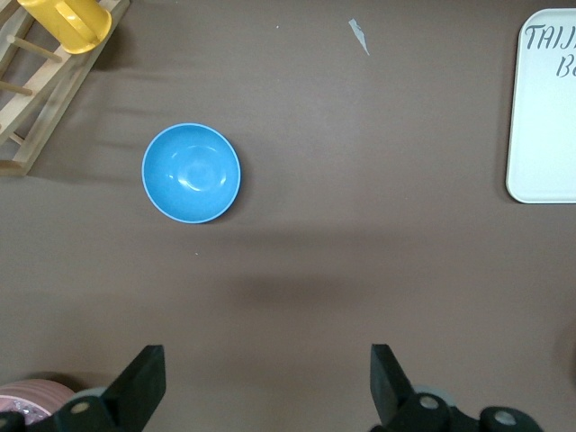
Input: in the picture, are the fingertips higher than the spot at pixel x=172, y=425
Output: yes
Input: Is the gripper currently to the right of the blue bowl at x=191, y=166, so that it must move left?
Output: yes
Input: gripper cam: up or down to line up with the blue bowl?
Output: up
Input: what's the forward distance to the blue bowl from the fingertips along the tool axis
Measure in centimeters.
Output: 35.4 cm
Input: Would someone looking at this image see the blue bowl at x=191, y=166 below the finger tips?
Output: no
